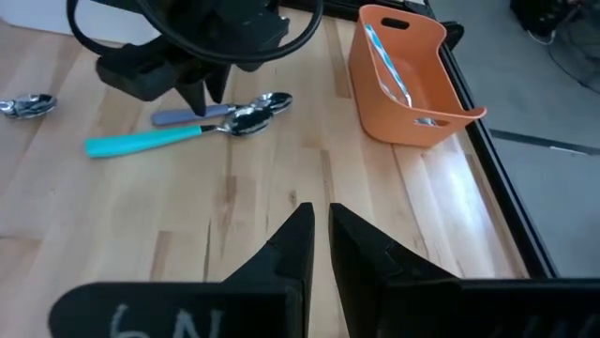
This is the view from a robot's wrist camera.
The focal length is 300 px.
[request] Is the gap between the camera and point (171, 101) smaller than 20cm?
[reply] no
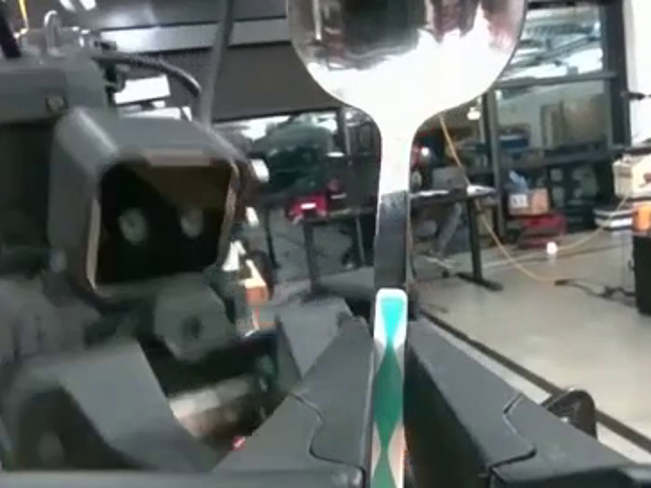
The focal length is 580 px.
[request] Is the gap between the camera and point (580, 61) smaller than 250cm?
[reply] no
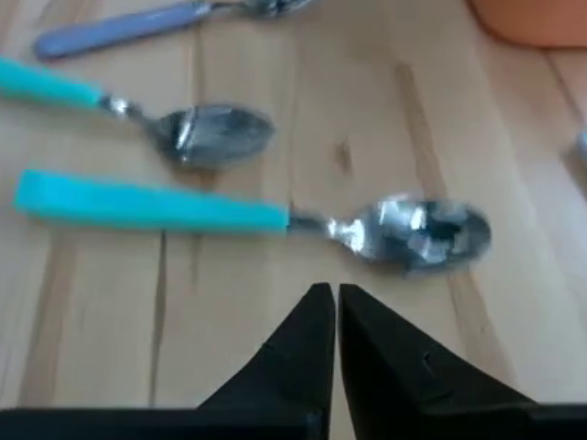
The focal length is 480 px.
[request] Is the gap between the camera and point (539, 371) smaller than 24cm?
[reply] yes
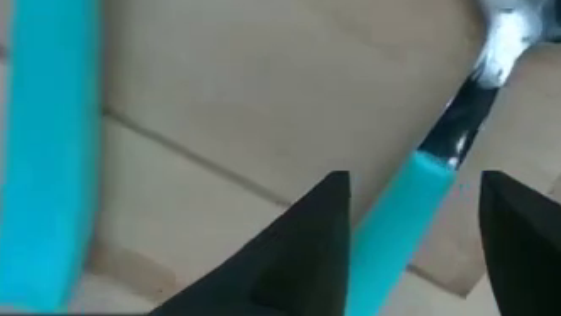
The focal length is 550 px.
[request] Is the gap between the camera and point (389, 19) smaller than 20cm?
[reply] yes
